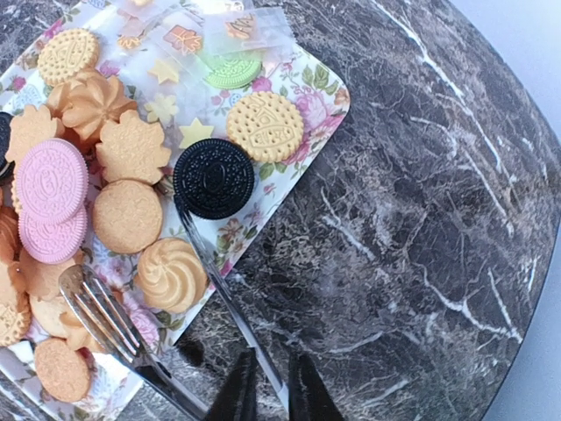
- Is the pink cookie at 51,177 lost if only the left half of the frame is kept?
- no
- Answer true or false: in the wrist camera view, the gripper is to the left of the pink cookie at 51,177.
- false
